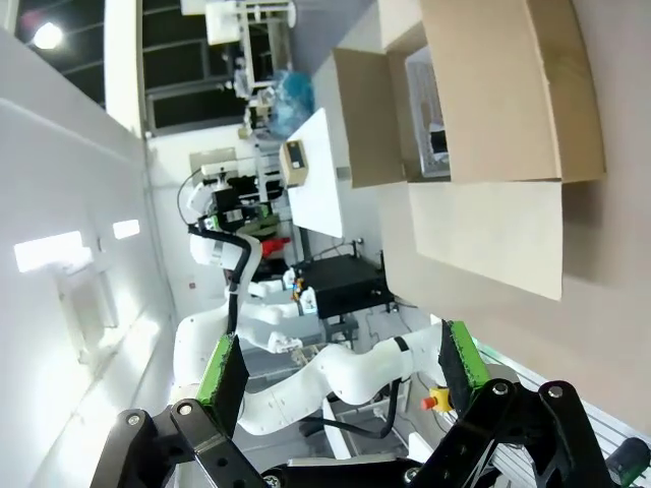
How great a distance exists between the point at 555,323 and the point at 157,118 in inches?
230.50

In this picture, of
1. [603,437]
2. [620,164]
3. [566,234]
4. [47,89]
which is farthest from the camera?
[47,89]

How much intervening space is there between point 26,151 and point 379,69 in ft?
7.839

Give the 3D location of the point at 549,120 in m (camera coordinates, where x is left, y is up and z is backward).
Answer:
(-0.229, 0.135, -0.316)

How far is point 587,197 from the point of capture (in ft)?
1.265

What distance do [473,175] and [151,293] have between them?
184.66 inches

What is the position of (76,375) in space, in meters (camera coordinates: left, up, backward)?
(1.670, -0.826, -2.005)

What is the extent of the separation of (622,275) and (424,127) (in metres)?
0.403

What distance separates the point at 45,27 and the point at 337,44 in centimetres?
323.2

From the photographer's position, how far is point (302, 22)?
384.3cm

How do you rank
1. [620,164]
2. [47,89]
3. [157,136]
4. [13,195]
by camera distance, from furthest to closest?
[157,136] > [47,89] > [13,195] > [620,164]

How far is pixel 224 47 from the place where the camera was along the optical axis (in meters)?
4.971

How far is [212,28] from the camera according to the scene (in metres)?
3.821

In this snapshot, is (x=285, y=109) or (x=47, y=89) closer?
(x=47, y=89)

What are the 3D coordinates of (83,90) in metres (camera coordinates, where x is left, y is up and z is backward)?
(3.533, 2.357, -4.255)

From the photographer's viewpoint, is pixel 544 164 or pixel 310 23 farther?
pixel 310 23

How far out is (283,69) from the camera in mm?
4794

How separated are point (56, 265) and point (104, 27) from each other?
4.218m

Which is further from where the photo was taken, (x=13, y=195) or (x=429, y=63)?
(x=13, y=195)

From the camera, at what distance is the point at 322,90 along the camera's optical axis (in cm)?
357.4

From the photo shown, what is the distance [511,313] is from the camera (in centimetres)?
57.9

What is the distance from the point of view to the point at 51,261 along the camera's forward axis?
202.5cm

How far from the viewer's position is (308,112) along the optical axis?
4.015m
